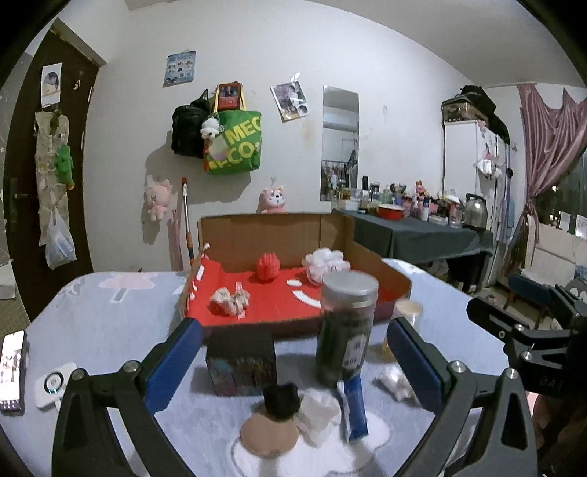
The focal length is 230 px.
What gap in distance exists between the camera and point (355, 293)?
19.0cm

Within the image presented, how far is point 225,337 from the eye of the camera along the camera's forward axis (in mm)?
214

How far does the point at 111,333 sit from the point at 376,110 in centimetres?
197.3

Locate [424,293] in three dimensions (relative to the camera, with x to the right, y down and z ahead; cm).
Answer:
(29.7, 8.7, 44.7)

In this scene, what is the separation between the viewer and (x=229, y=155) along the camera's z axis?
3.682 feet

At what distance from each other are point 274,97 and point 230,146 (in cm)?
52.4

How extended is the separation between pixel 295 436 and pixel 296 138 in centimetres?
153.7

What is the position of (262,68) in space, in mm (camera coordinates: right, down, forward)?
(-213, -1273, 1133)

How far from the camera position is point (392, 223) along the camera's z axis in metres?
1.150

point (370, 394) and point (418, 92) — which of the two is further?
point (418, 92)

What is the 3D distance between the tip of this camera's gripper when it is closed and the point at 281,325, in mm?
171

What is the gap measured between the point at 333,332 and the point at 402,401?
125mm

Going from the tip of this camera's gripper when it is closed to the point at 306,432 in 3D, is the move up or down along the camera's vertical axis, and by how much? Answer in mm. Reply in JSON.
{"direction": "down", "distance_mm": 130}

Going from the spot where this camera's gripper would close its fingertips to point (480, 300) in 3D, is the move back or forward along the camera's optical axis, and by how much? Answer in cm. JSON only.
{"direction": "back", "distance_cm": 1.9}

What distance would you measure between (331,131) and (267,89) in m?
0.538

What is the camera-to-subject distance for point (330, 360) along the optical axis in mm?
218

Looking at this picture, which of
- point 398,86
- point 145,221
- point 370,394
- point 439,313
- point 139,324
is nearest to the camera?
point 370,394

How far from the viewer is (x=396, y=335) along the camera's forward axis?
9.5 centimetres

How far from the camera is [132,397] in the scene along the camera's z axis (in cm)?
4.6

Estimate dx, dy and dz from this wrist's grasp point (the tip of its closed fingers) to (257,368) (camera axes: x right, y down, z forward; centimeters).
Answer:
(-3.5, 7.4, 6.5)

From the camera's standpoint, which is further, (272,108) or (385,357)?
(272,108)

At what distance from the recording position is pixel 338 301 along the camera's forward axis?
7.76 inches

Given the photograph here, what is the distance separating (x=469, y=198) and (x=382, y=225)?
90.0 centimetres

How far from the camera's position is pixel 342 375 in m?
0.216

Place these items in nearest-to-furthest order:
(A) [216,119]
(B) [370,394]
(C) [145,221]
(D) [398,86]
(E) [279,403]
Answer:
(E) [279,403], (B) [370,394], (A) [216,119], (C) [145,221], (D) [398,86]

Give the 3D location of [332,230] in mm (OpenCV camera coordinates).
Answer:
(95, -61, 556)
